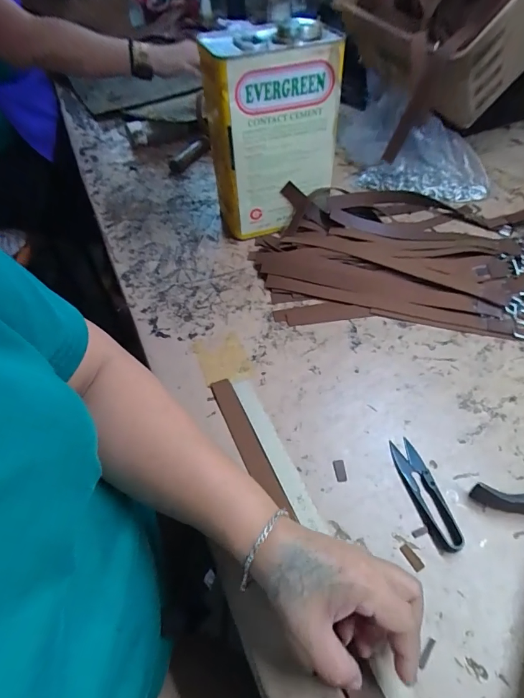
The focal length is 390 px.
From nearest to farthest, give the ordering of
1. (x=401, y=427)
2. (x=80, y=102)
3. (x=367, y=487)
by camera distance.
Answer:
1. (x=367, y=487)
2. (x=401, y=427)
3. (x=80, y=102)

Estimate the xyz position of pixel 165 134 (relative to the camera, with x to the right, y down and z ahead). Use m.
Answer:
(-0.213, -0.472, 0.864)

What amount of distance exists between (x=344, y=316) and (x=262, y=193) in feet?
0.703

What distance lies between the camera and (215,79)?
0.455 meters

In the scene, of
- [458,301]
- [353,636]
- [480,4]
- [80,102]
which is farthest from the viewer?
[80,102]

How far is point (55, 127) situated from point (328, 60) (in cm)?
82.6

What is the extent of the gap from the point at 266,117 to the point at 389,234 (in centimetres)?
22.7

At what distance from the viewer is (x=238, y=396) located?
41.2 cm

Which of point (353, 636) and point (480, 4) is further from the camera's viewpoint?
point (480, 4)

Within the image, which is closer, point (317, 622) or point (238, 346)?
point (317, 622)

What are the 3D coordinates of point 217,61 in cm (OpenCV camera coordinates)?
(-4.9, -31.4, 43.0)

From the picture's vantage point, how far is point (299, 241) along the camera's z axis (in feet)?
1.797

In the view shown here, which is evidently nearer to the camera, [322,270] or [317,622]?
[317,622]

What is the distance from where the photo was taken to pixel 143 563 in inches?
12.11

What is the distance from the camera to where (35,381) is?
0.663 ft

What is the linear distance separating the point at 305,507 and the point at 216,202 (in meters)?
0.517

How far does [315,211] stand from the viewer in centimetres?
57.2

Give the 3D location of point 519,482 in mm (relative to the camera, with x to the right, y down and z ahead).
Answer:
(224, 116, 342)

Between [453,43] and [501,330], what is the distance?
1.243ft

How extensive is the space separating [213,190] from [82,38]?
1.486 feet

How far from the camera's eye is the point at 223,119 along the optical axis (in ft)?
1.529

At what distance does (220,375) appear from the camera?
1.402 feet

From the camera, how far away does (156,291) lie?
52.7cm
